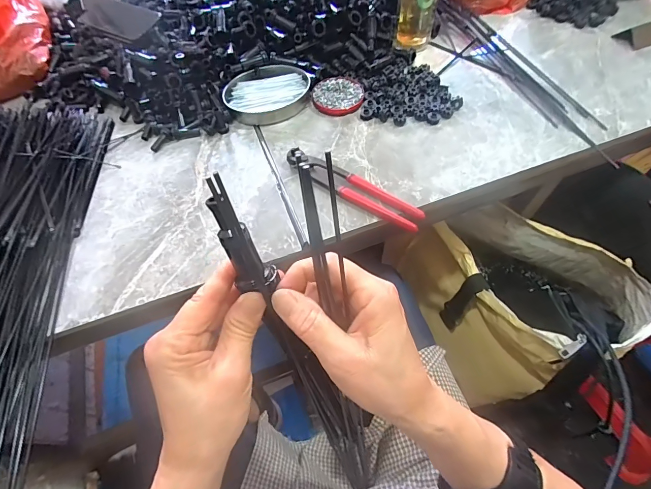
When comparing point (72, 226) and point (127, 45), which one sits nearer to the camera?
point (72, 226)

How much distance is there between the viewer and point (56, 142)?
0.479m

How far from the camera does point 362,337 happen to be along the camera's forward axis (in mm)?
224

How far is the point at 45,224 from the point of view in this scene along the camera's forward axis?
0.419 meters

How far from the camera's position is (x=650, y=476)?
86.2 cm

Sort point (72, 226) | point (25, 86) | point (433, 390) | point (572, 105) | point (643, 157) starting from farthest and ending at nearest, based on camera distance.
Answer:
point (643, 157) > point (25, 86) > point (572, 105) > point (72, 226) > point (433, 390)

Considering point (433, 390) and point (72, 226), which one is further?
point (72, 226)

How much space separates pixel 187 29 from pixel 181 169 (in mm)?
293

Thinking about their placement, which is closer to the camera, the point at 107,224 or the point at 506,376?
the point at 107,224

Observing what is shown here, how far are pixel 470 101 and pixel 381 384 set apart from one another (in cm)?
48.6

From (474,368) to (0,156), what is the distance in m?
0.801

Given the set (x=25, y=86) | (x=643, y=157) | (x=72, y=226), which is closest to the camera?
(x=72, y=226)

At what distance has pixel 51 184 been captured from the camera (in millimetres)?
447

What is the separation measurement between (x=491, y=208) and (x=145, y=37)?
0.663 meters

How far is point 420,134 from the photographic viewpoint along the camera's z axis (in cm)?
50.8

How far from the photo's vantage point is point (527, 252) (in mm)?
606

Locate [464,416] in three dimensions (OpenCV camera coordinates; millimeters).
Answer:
(98, 120, 244)

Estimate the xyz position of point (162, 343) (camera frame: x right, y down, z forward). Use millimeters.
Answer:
(-100, 60, 213)

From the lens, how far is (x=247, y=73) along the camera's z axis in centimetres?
56.3

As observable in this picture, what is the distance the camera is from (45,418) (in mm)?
811

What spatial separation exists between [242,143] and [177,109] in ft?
0.375

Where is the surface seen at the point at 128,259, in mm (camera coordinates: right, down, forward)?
(-236, 18, 418)

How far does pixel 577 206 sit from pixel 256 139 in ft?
1.770
